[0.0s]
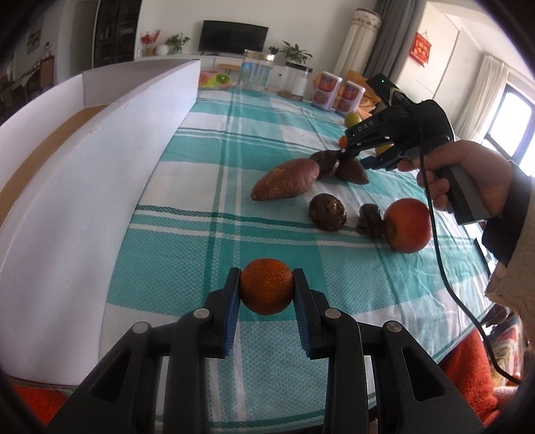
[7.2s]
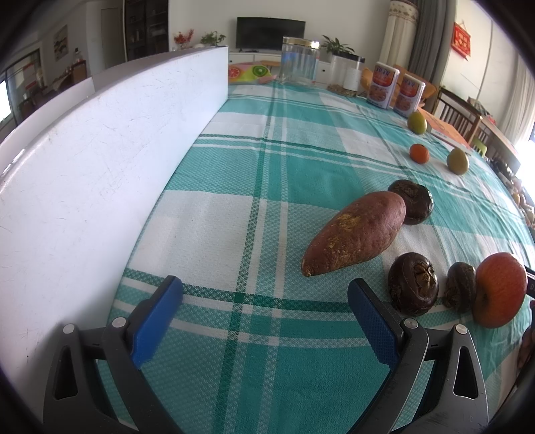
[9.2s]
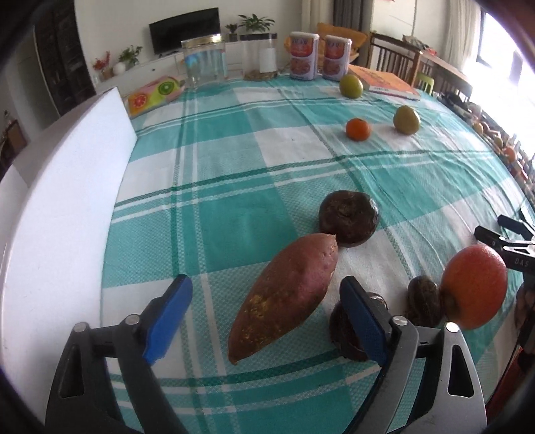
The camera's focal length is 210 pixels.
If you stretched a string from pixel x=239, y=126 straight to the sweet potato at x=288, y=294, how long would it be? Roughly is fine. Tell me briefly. I get 237 mm.
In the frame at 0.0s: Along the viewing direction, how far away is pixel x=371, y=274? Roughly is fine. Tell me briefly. Close to 186 mm.
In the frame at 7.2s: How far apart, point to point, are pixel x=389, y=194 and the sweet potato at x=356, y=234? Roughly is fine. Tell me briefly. My estimate is 46 mm.
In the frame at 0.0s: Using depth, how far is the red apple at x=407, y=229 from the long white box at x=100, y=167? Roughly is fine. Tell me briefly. approx 280 mm
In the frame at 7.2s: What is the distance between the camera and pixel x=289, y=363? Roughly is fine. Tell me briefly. The depth is 91 mm.
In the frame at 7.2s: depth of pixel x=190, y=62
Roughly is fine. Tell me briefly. Roughly 146 mm from the viewpoint.
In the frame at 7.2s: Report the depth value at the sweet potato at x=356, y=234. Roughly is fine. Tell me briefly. It's about 111 mm away.
